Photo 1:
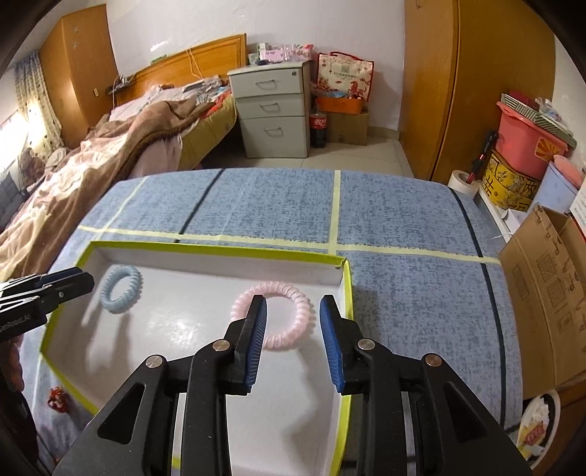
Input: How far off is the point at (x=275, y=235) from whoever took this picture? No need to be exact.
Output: about 20 centimeters
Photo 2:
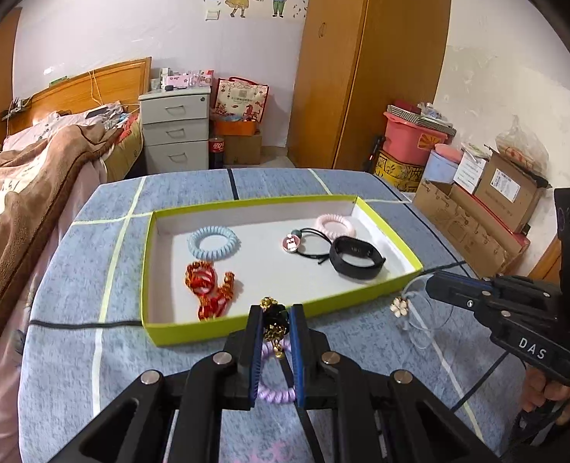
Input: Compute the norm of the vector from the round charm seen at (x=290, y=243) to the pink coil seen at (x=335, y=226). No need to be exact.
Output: about 8 centimeters
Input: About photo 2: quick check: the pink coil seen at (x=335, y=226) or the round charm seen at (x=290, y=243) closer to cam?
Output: the round charm
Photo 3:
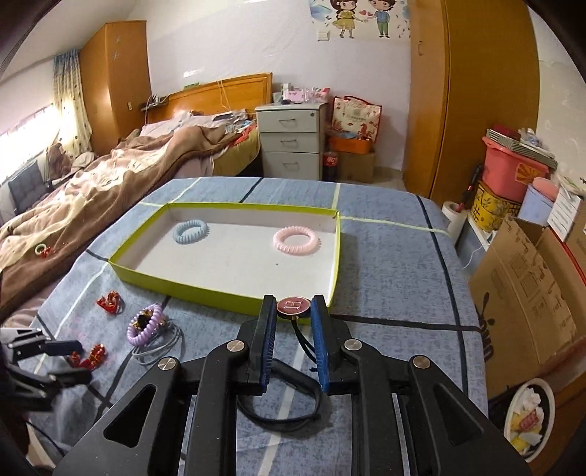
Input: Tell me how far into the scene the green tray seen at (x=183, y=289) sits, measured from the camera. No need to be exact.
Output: about 20 centimeters
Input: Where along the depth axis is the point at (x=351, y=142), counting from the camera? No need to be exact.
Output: about 141 centimeters
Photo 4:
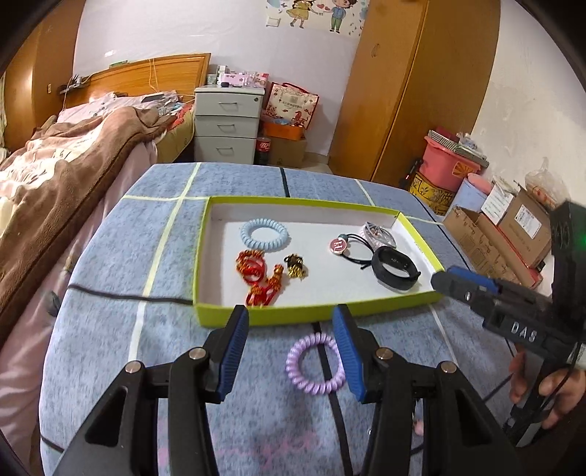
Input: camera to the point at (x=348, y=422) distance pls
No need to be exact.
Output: about 13 centimeters
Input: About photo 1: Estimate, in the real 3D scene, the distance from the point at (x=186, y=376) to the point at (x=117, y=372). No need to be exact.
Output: about 13 centimeters
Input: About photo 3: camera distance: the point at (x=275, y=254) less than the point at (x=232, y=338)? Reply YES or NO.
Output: NO
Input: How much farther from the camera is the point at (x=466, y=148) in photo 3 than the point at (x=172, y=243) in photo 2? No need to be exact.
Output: 44 centimeters
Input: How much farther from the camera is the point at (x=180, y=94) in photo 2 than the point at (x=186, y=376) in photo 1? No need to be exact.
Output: 94 centimeters
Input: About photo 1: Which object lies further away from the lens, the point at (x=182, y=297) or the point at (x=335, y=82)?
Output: the point at (x=335, y=82)
